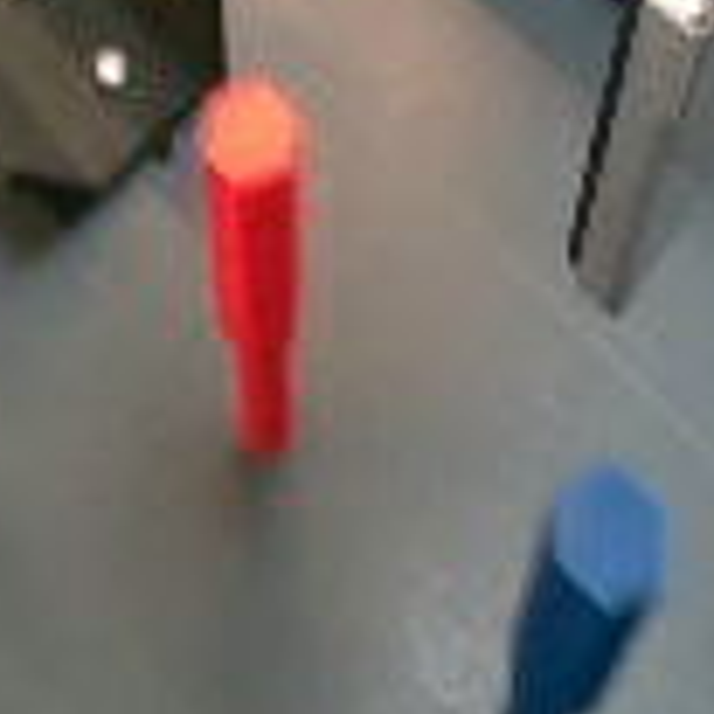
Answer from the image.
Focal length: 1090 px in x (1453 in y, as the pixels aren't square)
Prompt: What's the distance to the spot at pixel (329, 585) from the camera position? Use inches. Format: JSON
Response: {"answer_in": 11.8}

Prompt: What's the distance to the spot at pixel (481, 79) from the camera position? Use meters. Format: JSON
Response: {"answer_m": 0.374}

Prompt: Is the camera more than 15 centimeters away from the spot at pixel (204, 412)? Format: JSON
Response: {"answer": true}

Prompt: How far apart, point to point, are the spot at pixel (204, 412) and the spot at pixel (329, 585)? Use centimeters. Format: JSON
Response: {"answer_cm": 5.4}

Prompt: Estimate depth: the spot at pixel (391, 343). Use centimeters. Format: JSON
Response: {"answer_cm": 33.2}

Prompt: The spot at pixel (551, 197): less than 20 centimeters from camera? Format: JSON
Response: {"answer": false}

